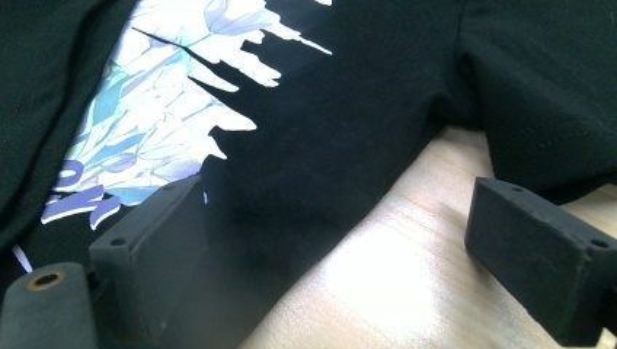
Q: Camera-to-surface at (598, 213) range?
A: About 10.5 cm.
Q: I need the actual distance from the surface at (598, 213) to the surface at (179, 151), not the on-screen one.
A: About 14.6 cm.
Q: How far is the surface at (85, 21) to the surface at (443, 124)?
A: About 16.1 cm.
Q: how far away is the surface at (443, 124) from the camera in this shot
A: About 11.8 cm.
